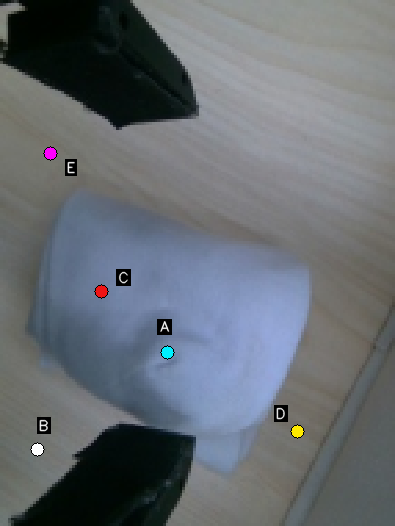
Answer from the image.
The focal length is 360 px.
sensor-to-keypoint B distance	5.9 inches.
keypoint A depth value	4.0 inches.
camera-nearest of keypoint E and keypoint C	Keypoint C.
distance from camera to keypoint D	5.8 inches.
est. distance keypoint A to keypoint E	4.3 inches.
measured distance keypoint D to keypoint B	4.2 inches.
